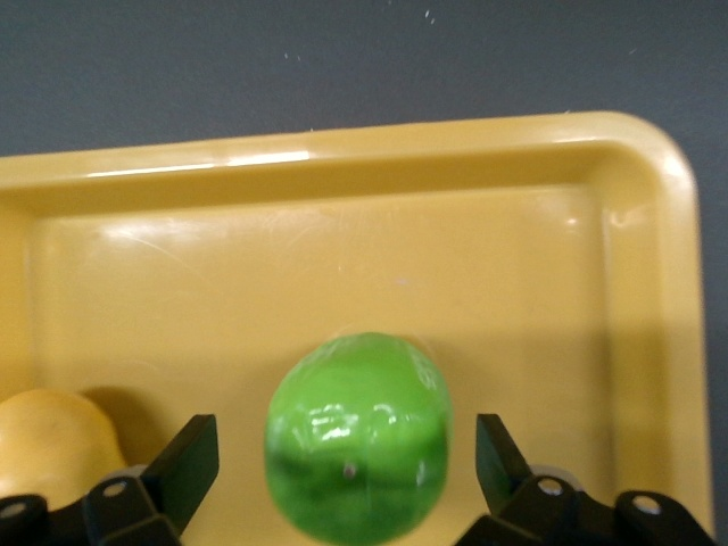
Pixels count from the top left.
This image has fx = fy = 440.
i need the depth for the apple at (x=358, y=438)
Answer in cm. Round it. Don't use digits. fourteen centimetres
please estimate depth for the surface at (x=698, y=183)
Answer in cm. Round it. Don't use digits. twenty centimetres
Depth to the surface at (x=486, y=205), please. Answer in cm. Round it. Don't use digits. twenty centimetres
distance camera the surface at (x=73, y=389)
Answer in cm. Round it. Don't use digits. twenty-two centimetres
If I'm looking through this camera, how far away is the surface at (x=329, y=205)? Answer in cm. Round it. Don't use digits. twenty-one centimetres
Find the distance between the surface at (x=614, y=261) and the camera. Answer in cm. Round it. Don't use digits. twenty centimetres
